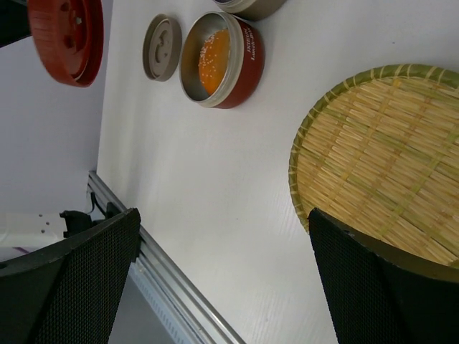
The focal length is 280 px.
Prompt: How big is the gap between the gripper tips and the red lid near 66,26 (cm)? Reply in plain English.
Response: The gap is 21.0 cm.

